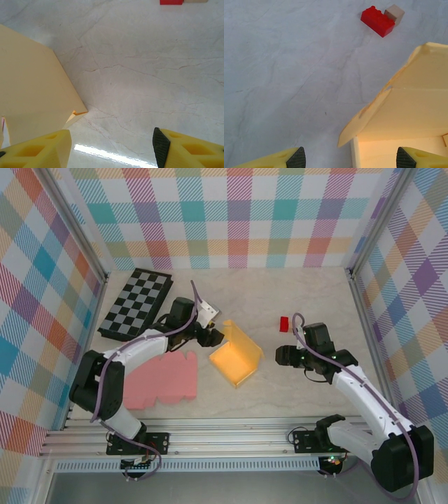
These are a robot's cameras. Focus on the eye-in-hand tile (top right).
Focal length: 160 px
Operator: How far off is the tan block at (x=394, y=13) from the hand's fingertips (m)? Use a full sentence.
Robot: The tan block at (x=394, y=13) sits 0.302 m from the gripper's fingertips.
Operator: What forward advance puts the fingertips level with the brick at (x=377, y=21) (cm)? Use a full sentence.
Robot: The approach-axis offset between the TCP and the brick at (x=377, y=21) is 27.1 cm.
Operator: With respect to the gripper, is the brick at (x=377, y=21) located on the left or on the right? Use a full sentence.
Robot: With respect to the fingers, the brick at (x=377, y=21) is located on the right.
